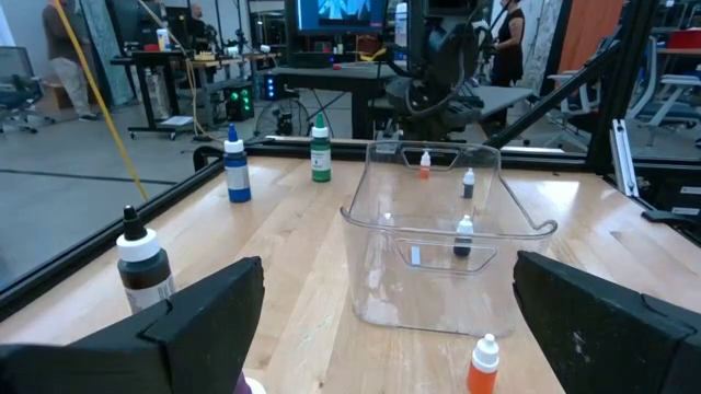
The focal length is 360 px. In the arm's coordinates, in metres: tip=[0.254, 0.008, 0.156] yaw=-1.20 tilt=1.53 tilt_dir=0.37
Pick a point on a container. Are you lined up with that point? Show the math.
Container: pixel (449, 241)
Where the gripper would land, going straight down: below the picture
Gap right in the picture ≈ 0.057 m
Gap up in the picture ≈ 0.125 m
Picture right, in the arm's axes = (cos(yaw), sin(yaw)) = (cos(-1.20), sin(-1.20)) = (0.362, -0.932)
Picture up, in the arm's axes = (-sin(yaw), cos(yaw)) = (0.932, 0.362)
Move = gap right × picture right + gap up × picture up = 0.057 × (0.362, -0.932) + 0.125 × (0.932, 0.362) = (0.137, -0.008) m
Target = tip + move = (0.254, 0.008) + (0.137, -0.008) = (0.391, 0.000) m
Length of the move = √(0.137² + (-0.008)²) = 0.137 m
Lined up (within 0.02 m)? 0.137 ≥ 0.02, so no
